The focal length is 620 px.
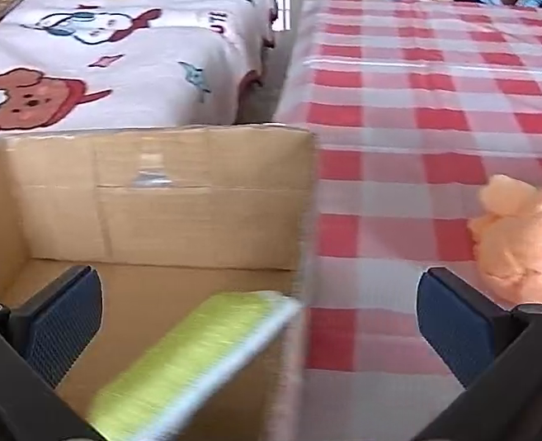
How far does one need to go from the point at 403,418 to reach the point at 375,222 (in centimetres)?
18.5

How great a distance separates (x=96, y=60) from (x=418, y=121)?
66.2 cm

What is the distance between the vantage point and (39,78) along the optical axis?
0.983 m

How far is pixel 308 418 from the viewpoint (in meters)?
0.310

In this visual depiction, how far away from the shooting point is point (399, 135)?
58.1cm

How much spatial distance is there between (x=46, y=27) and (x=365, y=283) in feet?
3.544

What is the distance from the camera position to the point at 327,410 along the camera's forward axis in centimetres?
31.3

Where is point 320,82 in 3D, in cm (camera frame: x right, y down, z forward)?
(5.8, -16.1, 70.5)

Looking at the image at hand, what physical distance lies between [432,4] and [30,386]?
1.071m

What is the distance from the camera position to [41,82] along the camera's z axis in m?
0.973

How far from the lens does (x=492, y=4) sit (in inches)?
40.13

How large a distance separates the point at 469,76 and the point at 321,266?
419mm

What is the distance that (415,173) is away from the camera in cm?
52.2

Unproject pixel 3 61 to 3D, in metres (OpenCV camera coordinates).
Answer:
(-0.507, -0.287, 1.054)

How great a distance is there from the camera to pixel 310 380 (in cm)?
33.3

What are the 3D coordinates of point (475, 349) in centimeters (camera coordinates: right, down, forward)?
(3.8, 2.5, 11.0)

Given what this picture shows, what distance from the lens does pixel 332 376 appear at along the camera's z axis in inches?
13.12
